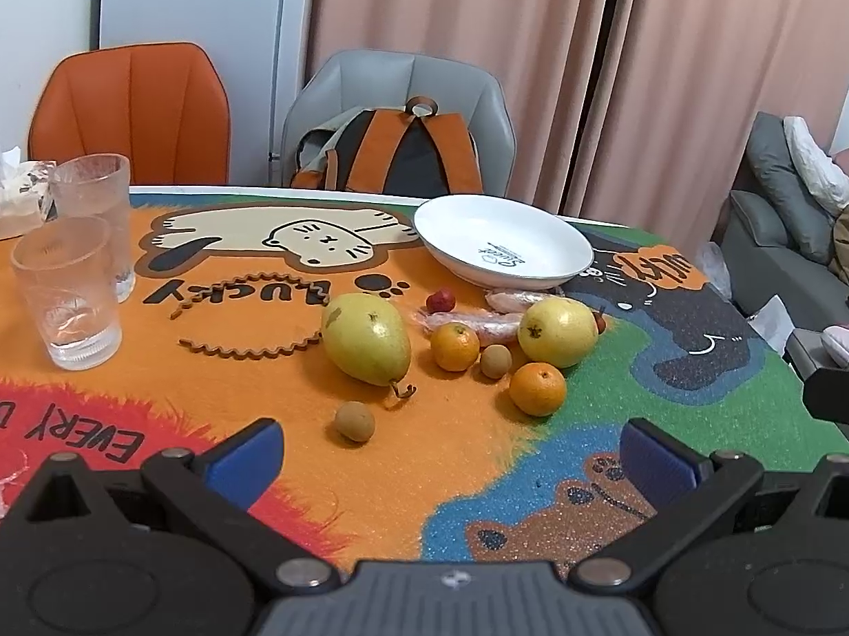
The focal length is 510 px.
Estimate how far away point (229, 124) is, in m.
1.032
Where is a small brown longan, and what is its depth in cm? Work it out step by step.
Location: (354, 420)
Opposite edges: (340, 406), (370, 436)
Apparent size = √((370 - 340)² + (436 - 406)²) = 42 px
Real size ≈ 2.9 cm
Depth = focal length × real size / apparent size = 510 × 2.9 / 42 = 35.2 cm
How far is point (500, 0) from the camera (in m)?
1.495
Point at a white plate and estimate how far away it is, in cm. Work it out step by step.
Location: (499, 244)
Opposite edges: (421, 237), (591, 248)
Apparent size = √((591 - 421)² + (248 - 237)²) = 170 px
Real size ≈ 19.8 cm
Depth = focal length × real size / apparent size = 510 × 19.8 / 170 = 59.4 cm
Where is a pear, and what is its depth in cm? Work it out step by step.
Location: (365, 340)
Opposite edges: (365, 294), (365, 382)
Apparent size = 382 - 294 = 88 px
Real size ≈ 6.5 cm
Depth = focal length × real size / apparent size = 510 × 6.5 / 88 = 37.7 cm
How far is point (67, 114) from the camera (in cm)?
82.2
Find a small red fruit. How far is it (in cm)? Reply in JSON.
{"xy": [442, 299], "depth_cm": 47.0}
